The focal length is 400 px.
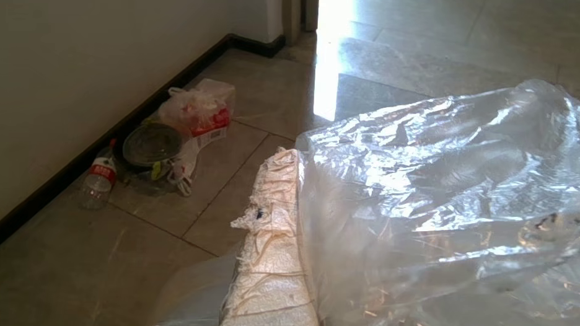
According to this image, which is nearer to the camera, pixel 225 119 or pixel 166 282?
pixel 166 282

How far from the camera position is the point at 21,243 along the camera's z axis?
2.855 feet

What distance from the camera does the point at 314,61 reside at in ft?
4.667

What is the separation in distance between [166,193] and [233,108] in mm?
372

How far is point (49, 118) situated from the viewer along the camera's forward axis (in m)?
0.909

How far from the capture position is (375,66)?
140.0 centimetres

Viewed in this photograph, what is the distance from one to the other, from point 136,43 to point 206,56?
332 millimetres

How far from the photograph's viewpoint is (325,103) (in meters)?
1.247

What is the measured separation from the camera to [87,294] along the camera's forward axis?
782 mm

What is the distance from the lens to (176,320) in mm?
745

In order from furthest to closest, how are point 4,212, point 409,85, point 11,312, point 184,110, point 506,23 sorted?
point 506,23 > point 409,85 > point 184,110 > point 4,212 > point 11,312

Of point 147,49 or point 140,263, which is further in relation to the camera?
point 147,49

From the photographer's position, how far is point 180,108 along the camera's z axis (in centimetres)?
106.8

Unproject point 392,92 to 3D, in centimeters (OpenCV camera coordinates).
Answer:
(31.6, -21.7, 128.8)

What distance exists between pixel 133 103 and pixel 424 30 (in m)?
1.113

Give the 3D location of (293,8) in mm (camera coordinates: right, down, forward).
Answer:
(7, -530, 1418)

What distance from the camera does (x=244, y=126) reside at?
45.94 inches

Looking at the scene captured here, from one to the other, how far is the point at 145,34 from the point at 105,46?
0.142 m

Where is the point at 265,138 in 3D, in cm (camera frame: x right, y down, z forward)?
(-7.2, -6.7, 113.0)

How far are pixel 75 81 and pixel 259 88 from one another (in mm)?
549

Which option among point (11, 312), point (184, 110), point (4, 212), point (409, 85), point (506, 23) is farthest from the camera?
point (506, 23)

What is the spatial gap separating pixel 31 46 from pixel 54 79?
0.087 metres

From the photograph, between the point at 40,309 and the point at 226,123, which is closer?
the point at 40,309
